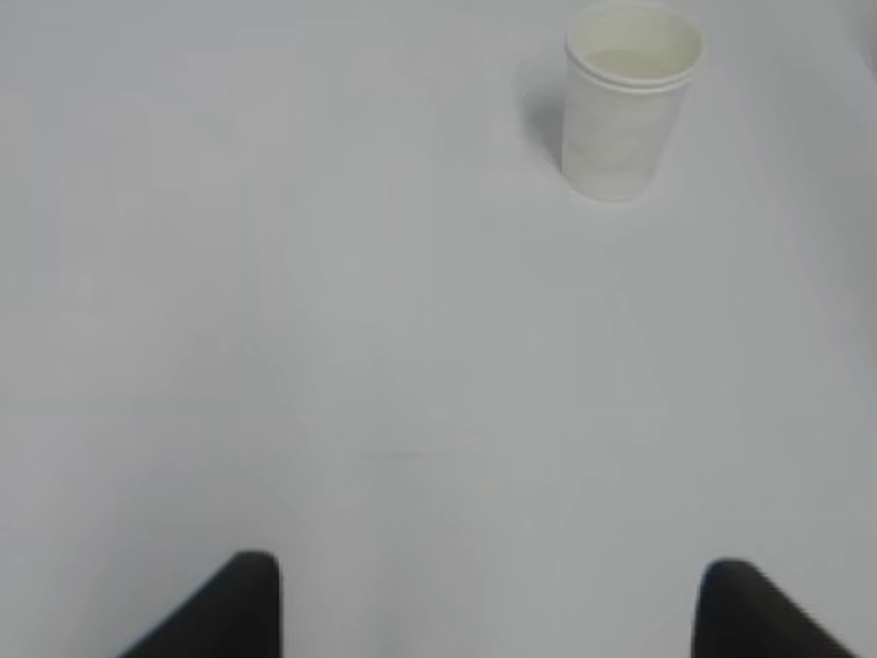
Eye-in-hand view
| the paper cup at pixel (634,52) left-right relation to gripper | Right. |
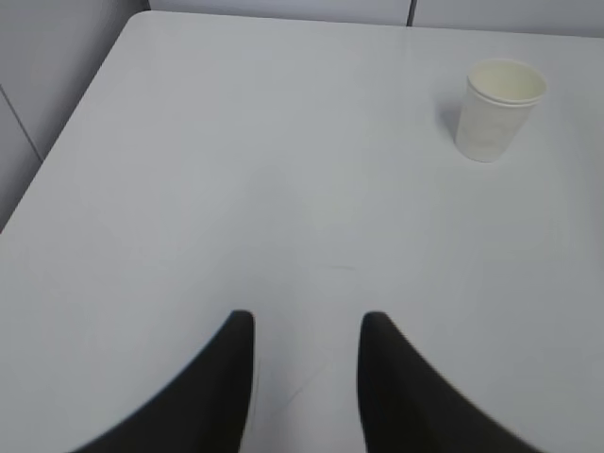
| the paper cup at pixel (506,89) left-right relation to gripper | Right. |
